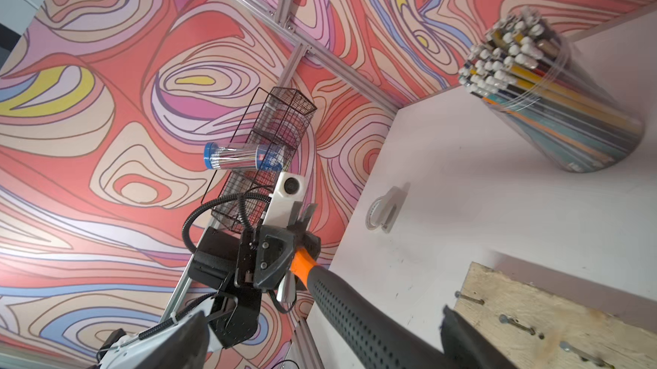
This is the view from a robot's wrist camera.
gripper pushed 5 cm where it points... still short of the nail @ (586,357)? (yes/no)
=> Yes.
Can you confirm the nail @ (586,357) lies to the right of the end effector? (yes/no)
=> Yes.
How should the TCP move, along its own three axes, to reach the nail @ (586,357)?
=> 21.8 cm to the right, then 12.9 cm down, then 6.7 cm forward.
